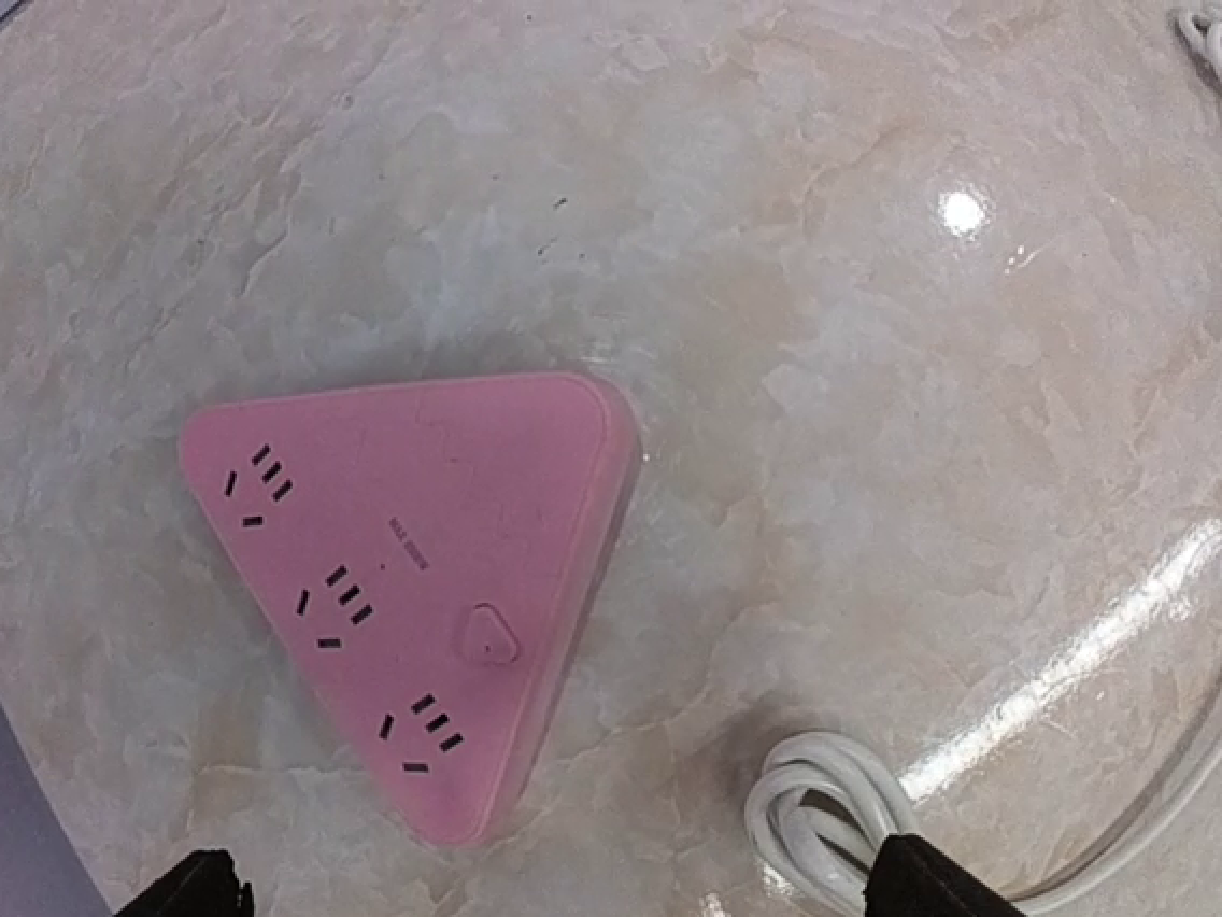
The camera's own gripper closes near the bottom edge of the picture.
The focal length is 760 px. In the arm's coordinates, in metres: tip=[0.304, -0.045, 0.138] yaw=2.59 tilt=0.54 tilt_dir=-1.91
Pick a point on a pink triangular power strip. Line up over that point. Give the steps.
Pink triangular power strip: at (418, 593)
Spot straight below the gripper: (605, 715)
Error right in the picture ≈ -0.046 m
Error up in the picture ≈ 0.040 m
Picture right, in the arm's axes = (cos(yaw), sin(yaw)) = (cos(2.59), sin(2.59)) = (-0.852, 0.524)
Picture up, in the arm's axes = (-sin(yaw), cos(yaw)) = (-0.524, -0.852)
Move = error right × picture right + error up × picture up = -0.046 × (-0.852, 0.524) + 0.040 × (-0.524, -0.852) = (0.018, -0.058) m
Target = tip + move = (0.304, -0.045) + (0.018, -0.058) = (0.322, -0.103) m
Distance to move = √(0.018² + (-0.058)²) = 0.061 m
Already lined up (within 0.02 m)? 0.061 ≥ 0.02, so no
